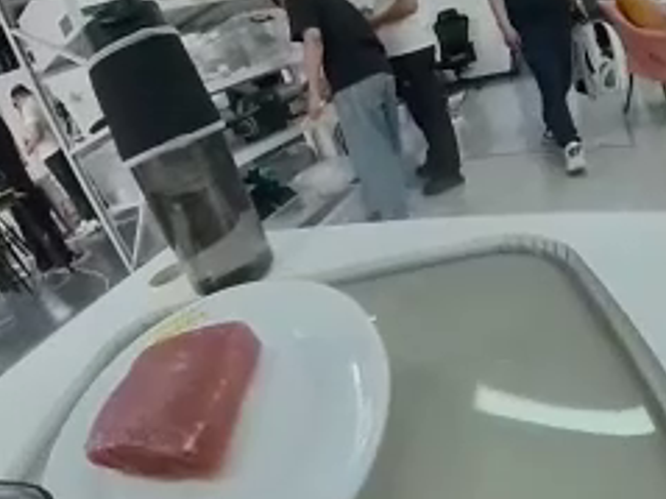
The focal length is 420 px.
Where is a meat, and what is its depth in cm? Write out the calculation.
Location: (176, 405)
Endpoints: (148, 476), (196, 331)
Apparent span = √((196 - 148)² + (476 - 331)²) = 153 px
Real span ≈ 5.6 cm
Depth = focal length × real span / apparent span = 420 × 5.6 / 153 = 15.4 cm
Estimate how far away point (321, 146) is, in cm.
327.7
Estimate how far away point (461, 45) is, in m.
4.561
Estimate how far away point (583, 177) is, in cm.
202.9
